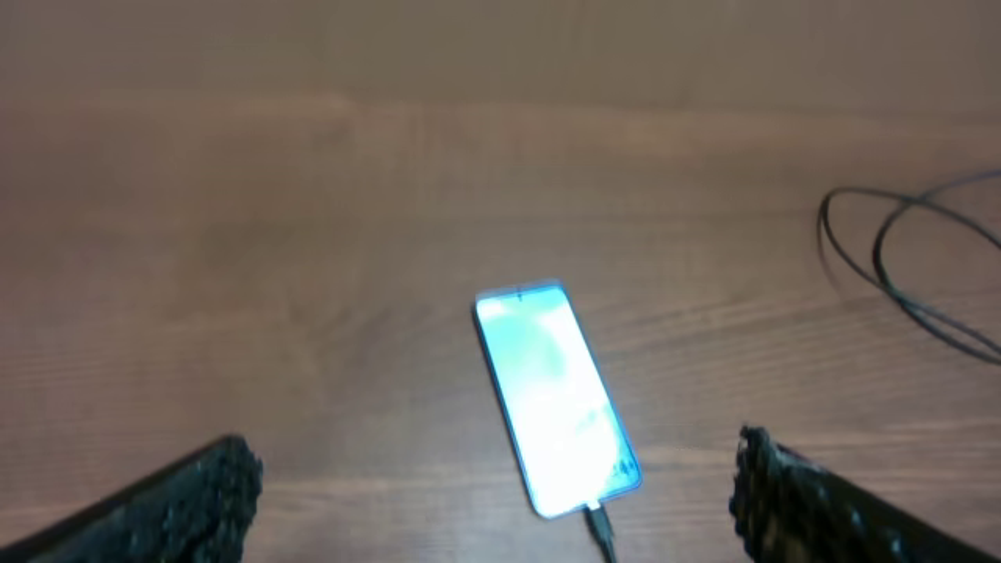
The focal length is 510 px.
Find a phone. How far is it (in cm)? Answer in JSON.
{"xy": [574, 452], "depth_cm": 33.5}
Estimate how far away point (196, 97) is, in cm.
48.6
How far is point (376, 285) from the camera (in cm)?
39.6
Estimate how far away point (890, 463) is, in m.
0.37
